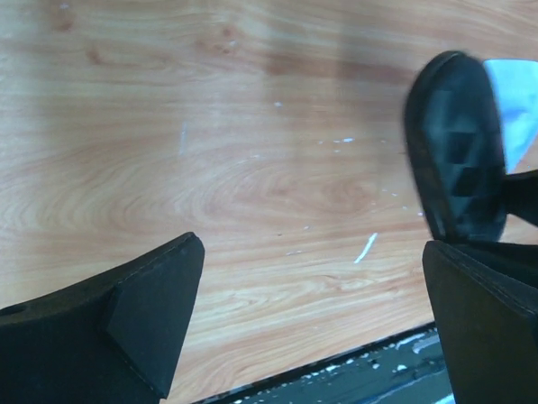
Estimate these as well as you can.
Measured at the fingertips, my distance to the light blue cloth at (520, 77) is 375 mm.
